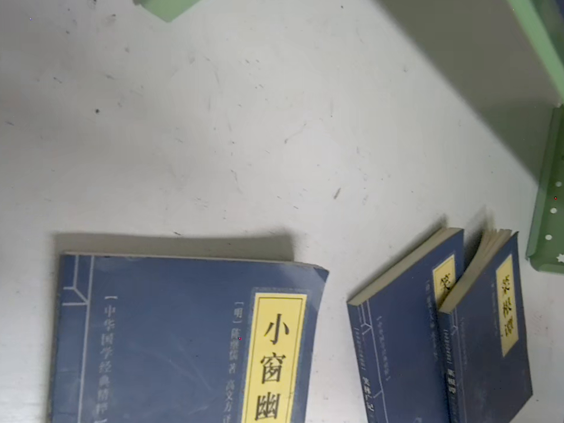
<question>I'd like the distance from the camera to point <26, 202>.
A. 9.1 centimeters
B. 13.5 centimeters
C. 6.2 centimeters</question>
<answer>B</answer>
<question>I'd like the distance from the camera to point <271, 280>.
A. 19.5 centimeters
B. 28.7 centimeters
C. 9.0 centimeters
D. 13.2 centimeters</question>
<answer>A</answer>
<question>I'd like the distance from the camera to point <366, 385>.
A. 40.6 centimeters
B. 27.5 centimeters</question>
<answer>B</answer>
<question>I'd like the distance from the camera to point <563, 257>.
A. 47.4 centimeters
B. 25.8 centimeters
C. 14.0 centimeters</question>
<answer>A</answer>
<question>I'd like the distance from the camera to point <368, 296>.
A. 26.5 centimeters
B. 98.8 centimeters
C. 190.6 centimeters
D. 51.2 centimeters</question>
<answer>A</answer>
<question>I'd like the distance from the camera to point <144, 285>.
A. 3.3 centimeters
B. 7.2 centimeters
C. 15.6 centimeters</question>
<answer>C</answer>
